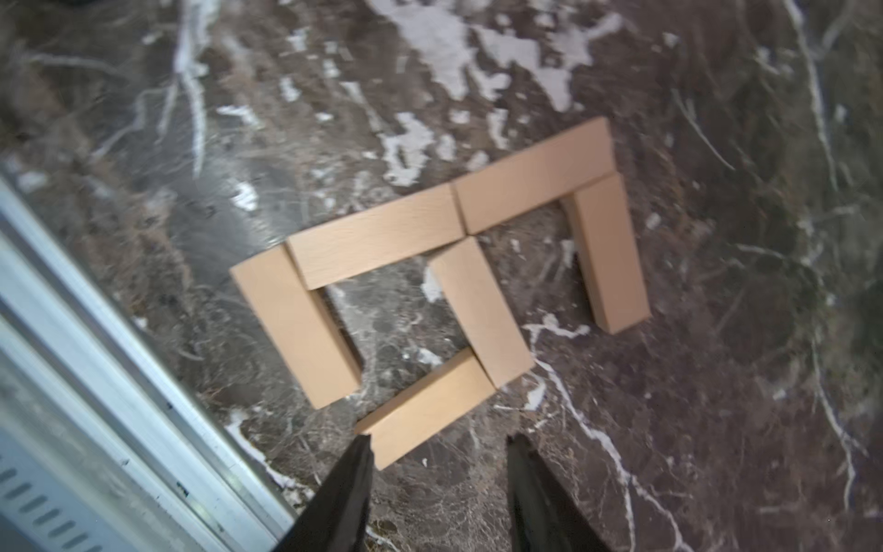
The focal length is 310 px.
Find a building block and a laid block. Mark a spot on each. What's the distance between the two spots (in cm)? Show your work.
Building block: at (461, 269), depth ≈ 17.6 cm
Laid block: at (289, 309), depth ≈ 17.0 cm
Difference in the image plane ≈ 9.7 cm
Depth difference = 17.6 - 17.0 = 0.6 cm
Total distance = sqrt(difference in the image plane^2 + depth difference^2) = sqrt(9.7^2 + 0.6^2) = 9.7 cm
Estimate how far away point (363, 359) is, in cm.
19.8
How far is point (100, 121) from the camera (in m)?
0.148
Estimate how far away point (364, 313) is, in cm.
19.1
